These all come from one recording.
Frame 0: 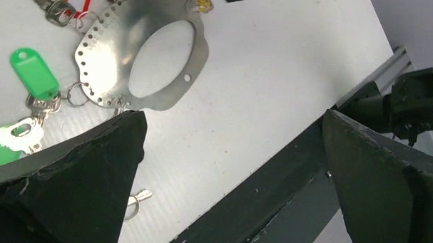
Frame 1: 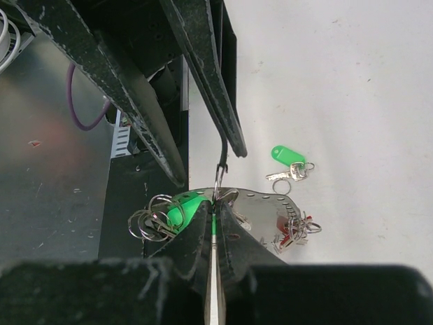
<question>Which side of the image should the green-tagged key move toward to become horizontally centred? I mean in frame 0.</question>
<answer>right</answer>
